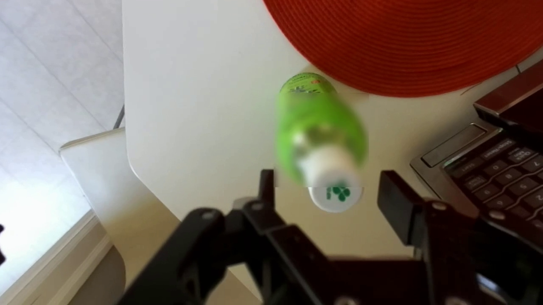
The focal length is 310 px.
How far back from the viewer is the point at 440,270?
0.081 metres

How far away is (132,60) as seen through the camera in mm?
357

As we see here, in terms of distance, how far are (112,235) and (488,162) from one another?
2.638 feet

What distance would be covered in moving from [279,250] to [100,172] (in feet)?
2.367

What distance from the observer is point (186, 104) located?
37.4 cm

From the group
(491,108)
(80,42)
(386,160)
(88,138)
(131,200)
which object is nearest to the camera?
(491,108)

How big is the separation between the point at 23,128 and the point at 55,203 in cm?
33.6

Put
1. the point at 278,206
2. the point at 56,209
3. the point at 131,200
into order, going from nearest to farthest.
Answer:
the point at 278,206, the point at 131,200, the point at 56,209

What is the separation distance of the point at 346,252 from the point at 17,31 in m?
1.265

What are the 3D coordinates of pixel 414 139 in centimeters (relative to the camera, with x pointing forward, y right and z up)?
(37.6, 17.1, 1.7)

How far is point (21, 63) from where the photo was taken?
108.8 cm

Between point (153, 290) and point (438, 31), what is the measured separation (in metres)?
0.356

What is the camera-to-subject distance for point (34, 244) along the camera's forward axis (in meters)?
1.410

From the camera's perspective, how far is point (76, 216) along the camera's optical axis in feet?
4.402

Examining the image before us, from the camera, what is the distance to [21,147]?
1212mm

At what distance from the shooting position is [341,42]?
1.088 ft

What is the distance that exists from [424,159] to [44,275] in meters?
0.851

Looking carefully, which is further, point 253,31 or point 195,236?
point 253,31

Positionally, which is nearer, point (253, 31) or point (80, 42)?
point (253, 31)

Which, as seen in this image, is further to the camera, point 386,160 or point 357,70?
point 386,160

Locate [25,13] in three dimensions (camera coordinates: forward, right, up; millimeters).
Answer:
(1027, -814, 463)

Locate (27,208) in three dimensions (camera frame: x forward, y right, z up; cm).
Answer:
(132.9, -104.6, -23.6)

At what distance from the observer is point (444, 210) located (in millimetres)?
121
